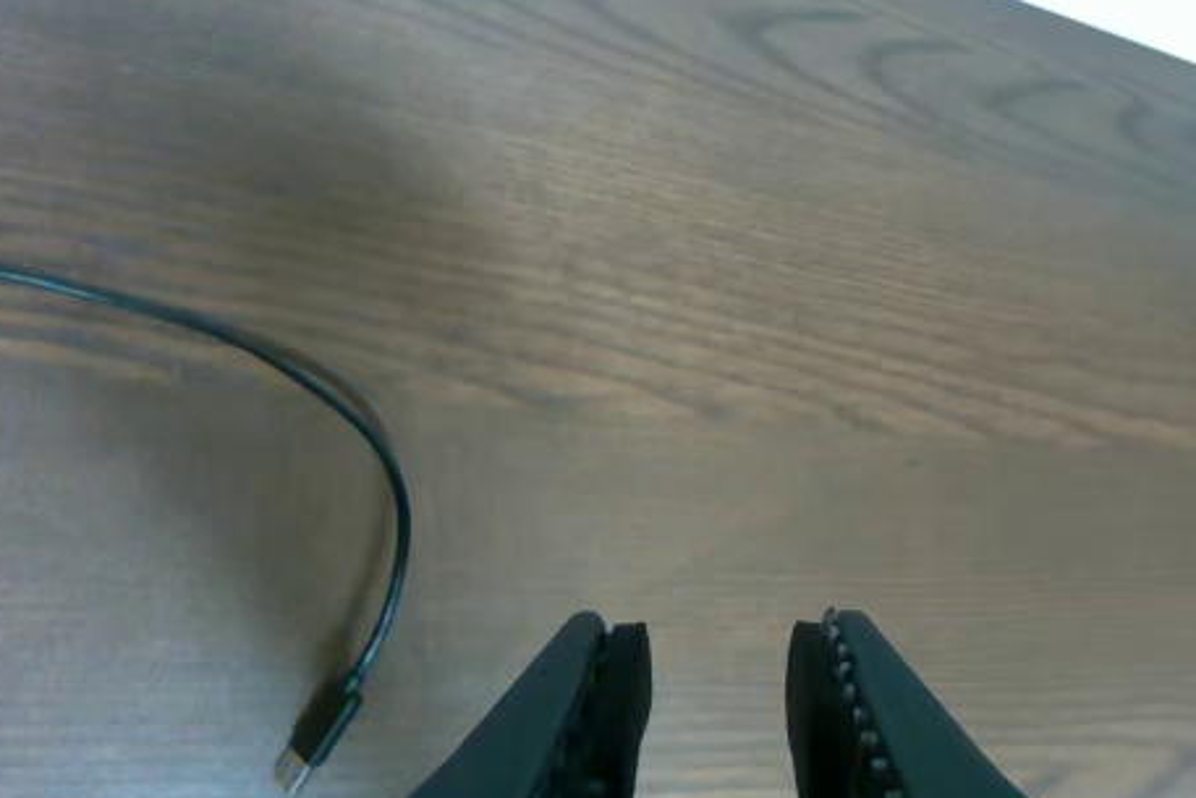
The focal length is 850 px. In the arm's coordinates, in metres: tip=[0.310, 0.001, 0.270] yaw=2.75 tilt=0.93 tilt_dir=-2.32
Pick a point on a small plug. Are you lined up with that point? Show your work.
Small plug: pixel (333, 707)
Going straight down, the gripper lands at: (408, 689)
Gap right in the image ≈ -0.026 m
Gap up in the image ≈ -0.007 m
Image right, in the arm's axes = (cos(yaw), sin(yaw)) = (cos(2.75), sin(2.75)) = (-0.924, 0.382)
Image up, in the arm's axes = (-sin(yaw), cos(yaw)) = (-0.382, -0.924)
Move = gap right · image right + gap up · image up = -0.026 · (-0.924, 0.382) + (-0.007) · (-0.382, -0.924) = (0.027, -0.003) m
Goal = tip + move = (0.310, 0.001) + (0.027, -0.003) = (0.337, -0.002) m
Distance to move = √(0.027² + (-0.003)²) = 0.027 m
Lined up (within 0.02 m)? 0.027 ≥ 0.02, so no
